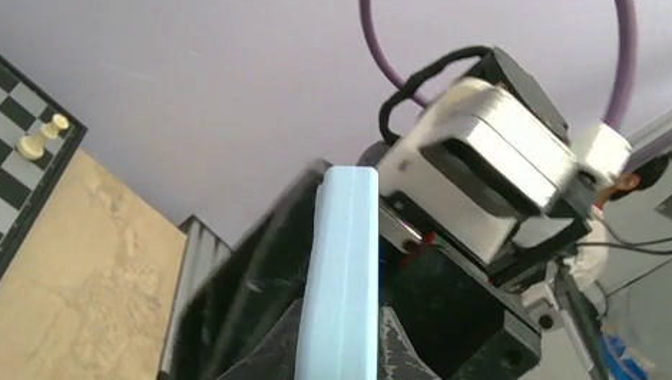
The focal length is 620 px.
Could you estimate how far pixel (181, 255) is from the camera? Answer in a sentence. Seen from the camera, pixel (181, 255) lies at a depth of 0.808 metres.
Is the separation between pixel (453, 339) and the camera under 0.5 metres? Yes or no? yes
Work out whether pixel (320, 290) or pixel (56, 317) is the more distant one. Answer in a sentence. Between pixel (56, 317) and pixel (320, 290), the one that lies farther from the camera is pixel (56, 317).
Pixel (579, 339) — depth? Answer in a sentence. Pixel (579, 339) is at a depth of 0.746 metres.
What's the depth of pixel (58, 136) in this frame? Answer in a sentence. The range from the camera to pixel (58, 136) is 0.705 metres.
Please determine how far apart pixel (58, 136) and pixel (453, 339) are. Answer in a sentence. Measured point to point, pixel (58, 136) and pixel (453, 339) are 0.597 metres apart.
